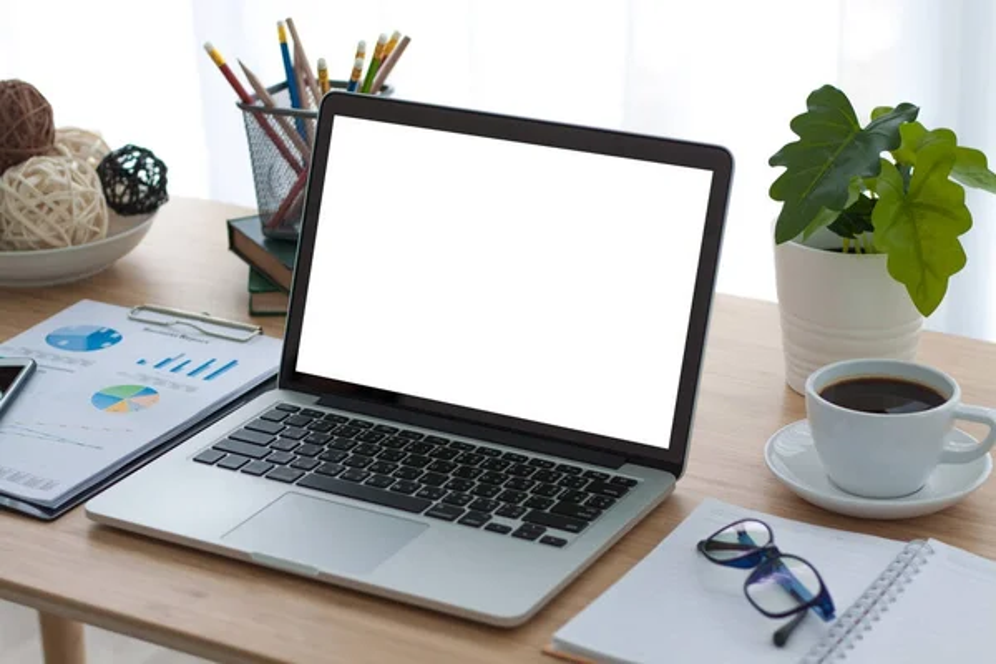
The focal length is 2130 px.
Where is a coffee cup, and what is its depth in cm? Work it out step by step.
Location: (888, 425)
Edge pixels: (807, 415), (995, 435)
Span in pixels = sqrt((995 - 807)^2 + (435 - 415)^2) = 189 px
Actual span ≈ 11.9 cm
Depth = focal length * actual span / span in pixels = 2130 * 11.9 / 189 = 134.1 cm
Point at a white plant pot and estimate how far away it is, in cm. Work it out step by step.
Location: (840, 309)
Edge pixels: (777, 284), (918, 339)
Span in pixels = sqrt((918 - 777)^2 + (339 - 284)^2) = 151 px
Actual span ≈ 10.5 cm
Depth = focal length * actual span / span in pixels = 2130 * 10.5 / 151 = 148.1 cm
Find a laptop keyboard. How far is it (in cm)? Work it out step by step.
Location: (422, 473)
Edge pixels: (200, 454), (611, 507)
Span in pixels = sqrt((611 - 200)^2 + (507 - 454)^2) = 414 px
Actual span ≈ 26.9 cm
Depth = focal length * actual span / span in pixels = 2130 * 26.9 / 414 = 138.4 cm
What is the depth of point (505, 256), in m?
1.431
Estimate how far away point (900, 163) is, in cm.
142.1
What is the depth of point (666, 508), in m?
1.368
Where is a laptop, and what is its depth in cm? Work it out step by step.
Location: (460, 362)
Edge pixels: (256, 561), (689, 143)
Span in pixels = sqrt((689 - 256)^2 + (561 - 143)^2) = 602 px
Actual span ≈ 39.7 cm
Depth = focal length * actual span / span in pixels = 2130 * 39.7 / 602 = 140.5 cm
